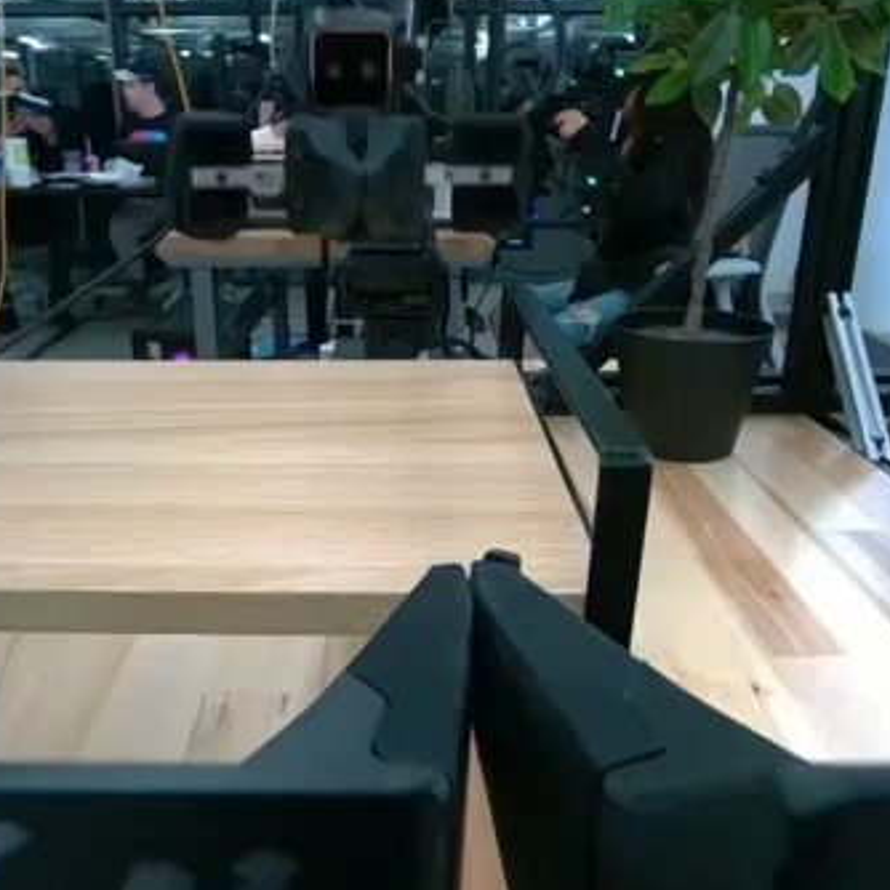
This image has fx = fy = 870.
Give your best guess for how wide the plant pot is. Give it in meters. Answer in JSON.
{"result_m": 0.092}
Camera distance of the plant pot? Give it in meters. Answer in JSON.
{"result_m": 0.619}
